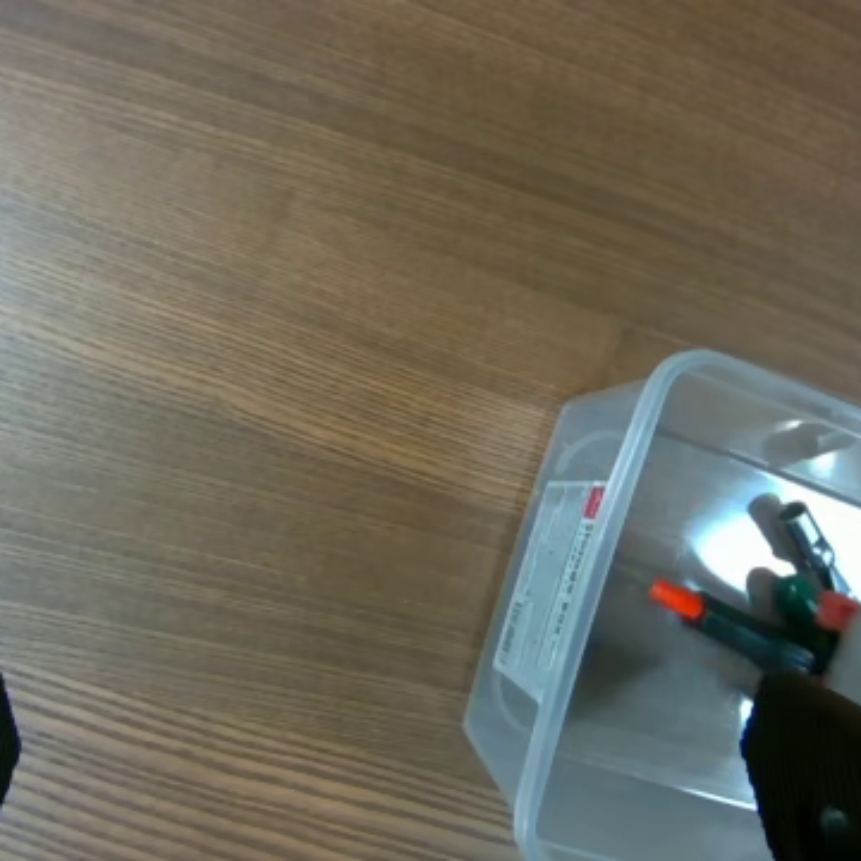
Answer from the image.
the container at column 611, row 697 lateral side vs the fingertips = right
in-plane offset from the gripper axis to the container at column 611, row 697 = 10.5 cm right; 19.8 cm down
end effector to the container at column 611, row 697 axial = 20.1 cm
